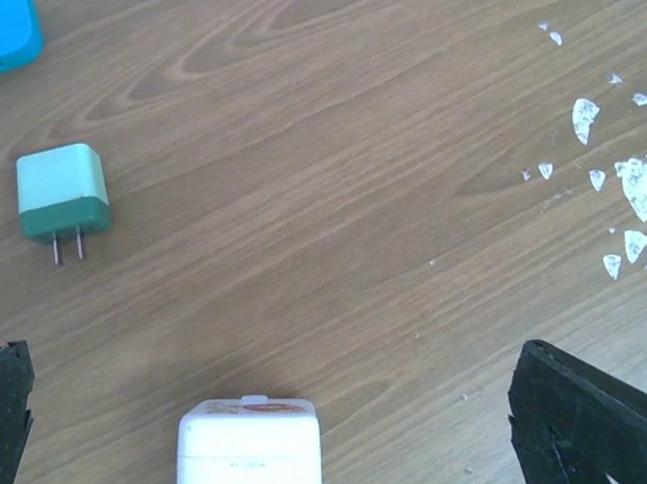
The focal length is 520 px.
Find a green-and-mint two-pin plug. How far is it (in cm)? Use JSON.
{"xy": [63, 199], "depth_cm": 26.1}
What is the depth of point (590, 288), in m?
0.262
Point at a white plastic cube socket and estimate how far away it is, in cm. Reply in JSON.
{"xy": [249, 448], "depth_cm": 19.7}
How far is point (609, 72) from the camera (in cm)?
29.3
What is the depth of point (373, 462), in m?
0.245
